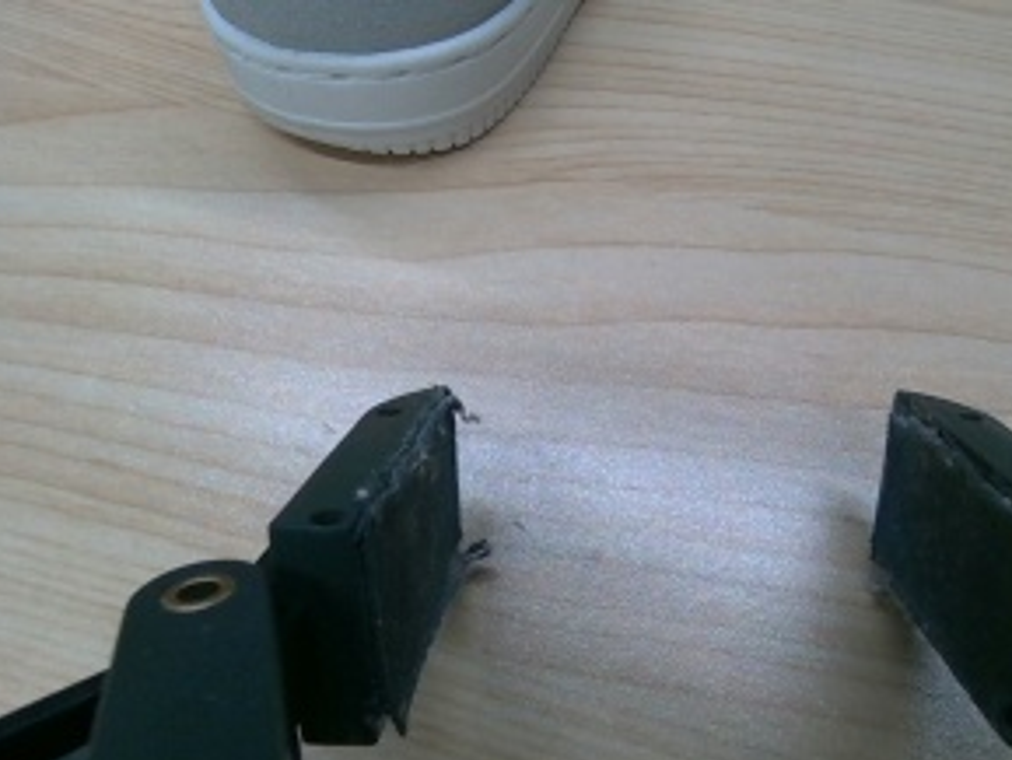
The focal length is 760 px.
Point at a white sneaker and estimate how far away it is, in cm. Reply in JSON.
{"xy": [390, 78], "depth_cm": 12.5}
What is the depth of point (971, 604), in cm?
7.6
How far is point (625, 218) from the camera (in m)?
0.139
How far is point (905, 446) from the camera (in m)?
0.089
